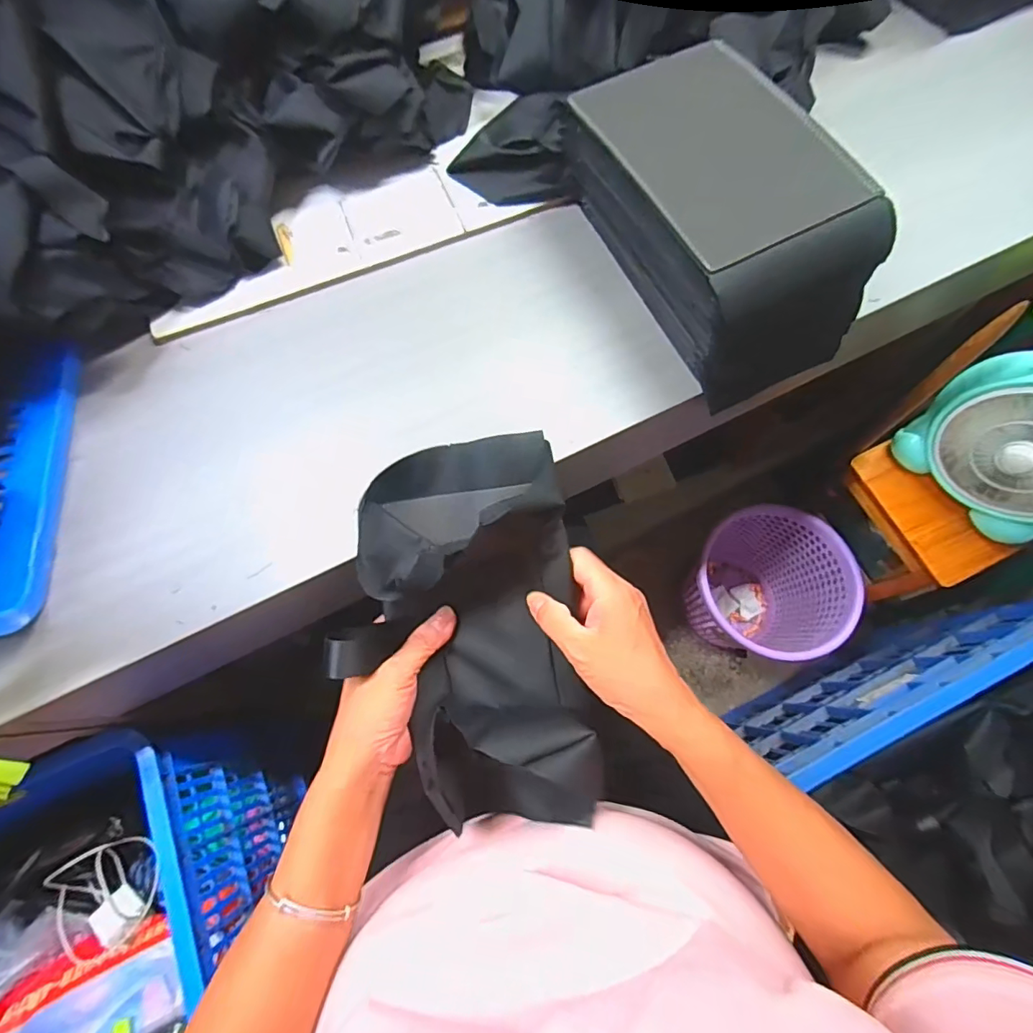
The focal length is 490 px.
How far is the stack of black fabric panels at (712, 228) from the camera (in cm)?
44.8
